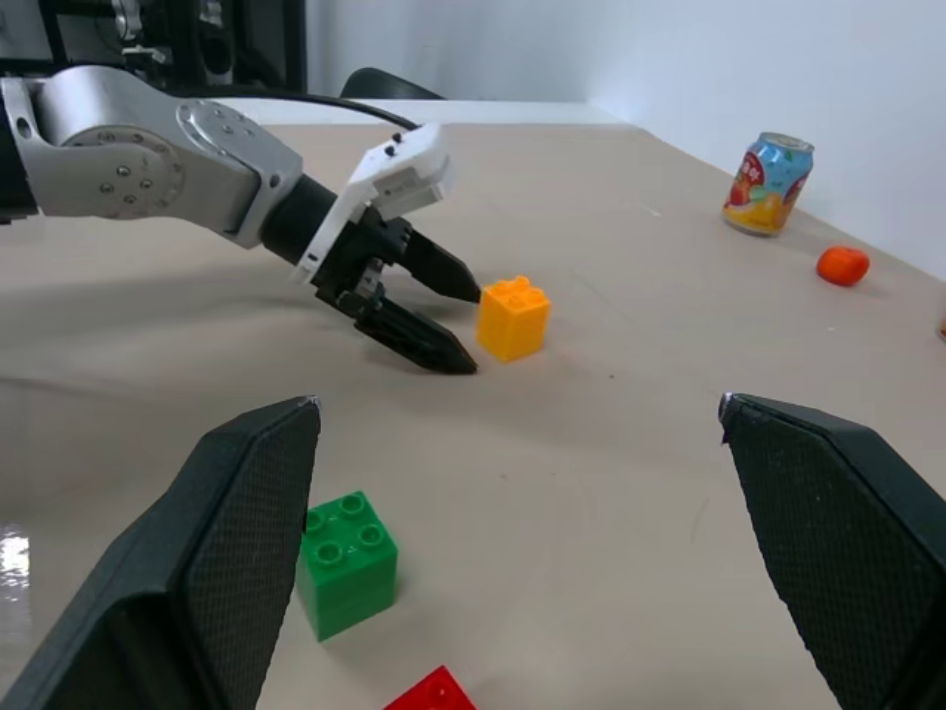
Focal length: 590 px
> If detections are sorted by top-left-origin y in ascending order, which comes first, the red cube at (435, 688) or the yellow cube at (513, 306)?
the yellow cube
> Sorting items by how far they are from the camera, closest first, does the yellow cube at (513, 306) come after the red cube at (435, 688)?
yes
